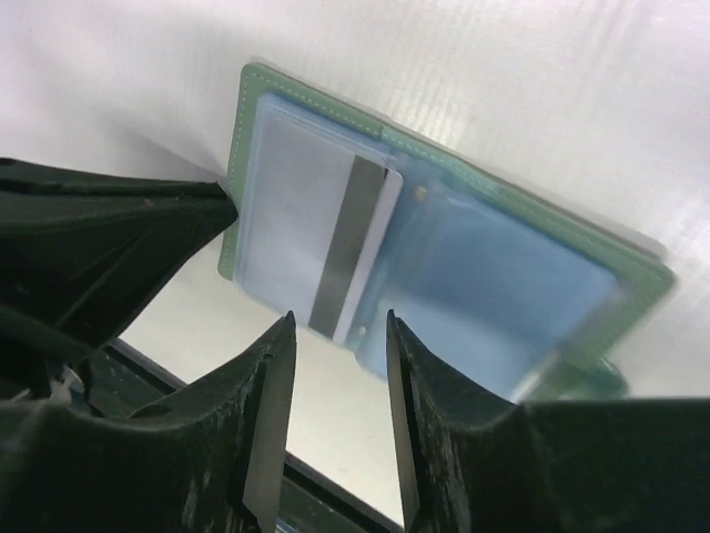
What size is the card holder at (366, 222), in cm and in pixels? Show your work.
Real size ~ 16.6 cm
Edge pixels: (228, 171), (600, 356)
Size in the image = sqrt((600 - 228)**2 + (356 - 171)**2) = 415 px
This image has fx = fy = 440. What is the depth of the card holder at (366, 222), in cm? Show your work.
Depth = focal length * real size / size in the image = 440 * 16.6 / 415 = 17.6 cm
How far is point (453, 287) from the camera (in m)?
0.16
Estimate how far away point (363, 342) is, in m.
0.19
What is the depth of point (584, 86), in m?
0.12
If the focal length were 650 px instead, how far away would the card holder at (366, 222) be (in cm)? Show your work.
Depth = focal length * real size / size in the image = 650 * 16.6 / 415 = 26.0 cm
